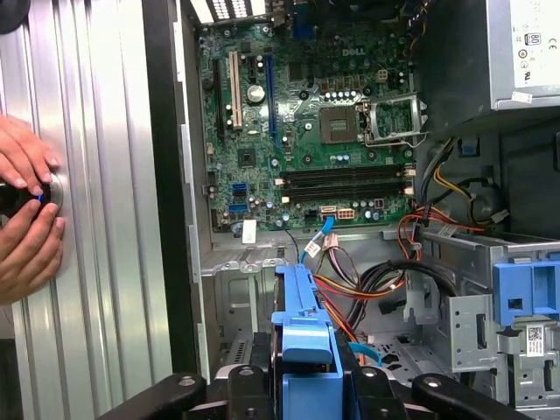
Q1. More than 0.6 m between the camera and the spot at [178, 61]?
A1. No

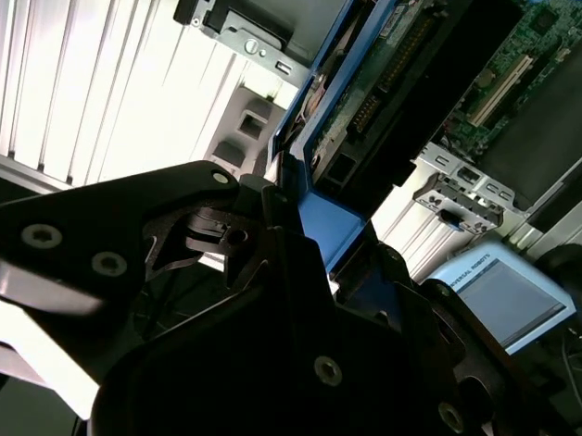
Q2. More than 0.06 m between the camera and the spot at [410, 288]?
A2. Yes

